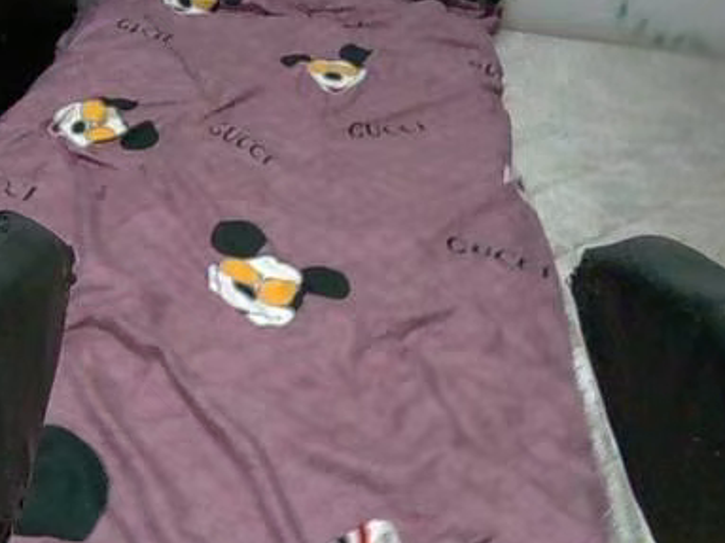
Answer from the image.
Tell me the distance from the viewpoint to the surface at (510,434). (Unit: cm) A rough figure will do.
60
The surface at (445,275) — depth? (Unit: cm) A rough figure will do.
74
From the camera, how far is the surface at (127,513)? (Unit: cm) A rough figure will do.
49
